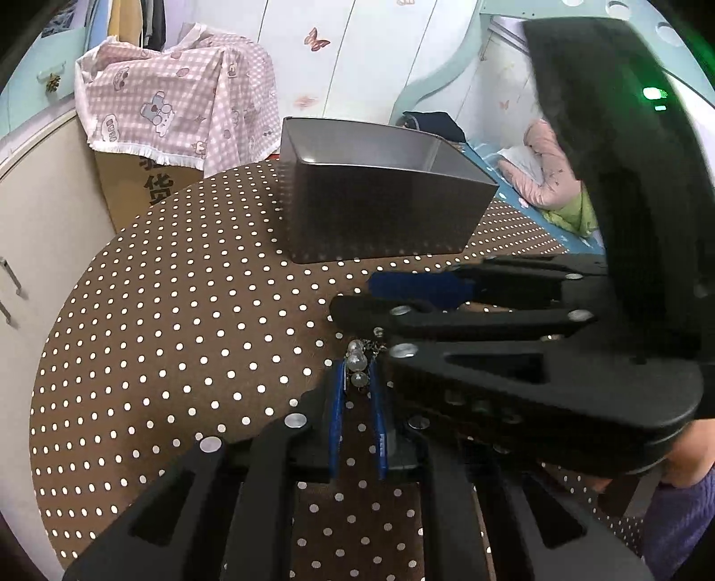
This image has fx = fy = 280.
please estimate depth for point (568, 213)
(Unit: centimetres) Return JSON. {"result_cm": 107.5}
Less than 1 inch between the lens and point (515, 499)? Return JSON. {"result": false}
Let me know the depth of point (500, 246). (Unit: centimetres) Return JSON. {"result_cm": 24.6}
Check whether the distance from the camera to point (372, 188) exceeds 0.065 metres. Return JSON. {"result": true}
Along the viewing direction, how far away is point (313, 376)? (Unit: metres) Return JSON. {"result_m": 0.128}
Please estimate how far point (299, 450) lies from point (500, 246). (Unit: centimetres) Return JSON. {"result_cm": 25.7}
